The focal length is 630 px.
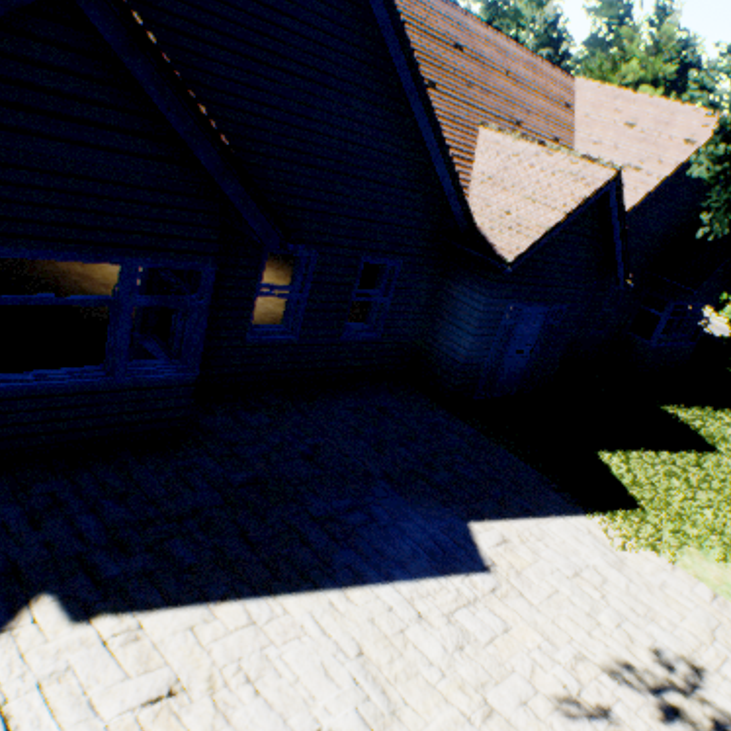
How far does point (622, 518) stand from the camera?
402 inches

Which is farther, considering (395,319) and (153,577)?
(395,319)

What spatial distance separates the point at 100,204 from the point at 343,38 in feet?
14.5

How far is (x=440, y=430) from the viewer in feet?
38.4

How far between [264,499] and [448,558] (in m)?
2.55

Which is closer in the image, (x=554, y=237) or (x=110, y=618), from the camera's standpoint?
(x=110, y=618)

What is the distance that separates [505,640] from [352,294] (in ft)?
22.2

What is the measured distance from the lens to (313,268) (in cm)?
1080

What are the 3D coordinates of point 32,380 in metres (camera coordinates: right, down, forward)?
(-3.68, 0.22, 7.58)

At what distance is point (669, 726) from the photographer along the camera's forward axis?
242 inches

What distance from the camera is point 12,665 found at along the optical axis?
533 centimetres

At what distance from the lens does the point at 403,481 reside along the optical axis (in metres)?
9.61

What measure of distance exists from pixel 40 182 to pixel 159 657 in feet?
15.4

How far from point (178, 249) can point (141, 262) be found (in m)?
0.46

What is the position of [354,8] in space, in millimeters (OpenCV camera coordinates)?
(-69, -4930, 9337)

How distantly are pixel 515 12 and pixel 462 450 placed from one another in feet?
282

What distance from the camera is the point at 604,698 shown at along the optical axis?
6.32 m

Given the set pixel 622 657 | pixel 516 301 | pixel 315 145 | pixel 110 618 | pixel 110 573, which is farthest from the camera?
pixel 516 301

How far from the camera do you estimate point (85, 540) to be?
6.87 m

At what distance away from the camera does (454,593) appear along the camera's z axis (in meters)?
7.41

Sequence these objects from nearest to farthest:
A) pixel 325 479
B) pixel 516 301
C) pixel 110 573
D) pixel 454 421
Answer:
pixel 110 573, pixel 325 479, pixel 454 421, pixel 516 301

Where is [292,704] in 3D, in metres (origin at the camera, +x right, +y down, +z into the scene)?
(-0.64, 3.07, 5.49)

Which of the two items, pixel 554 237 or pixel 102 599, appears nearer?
pixel 102 599
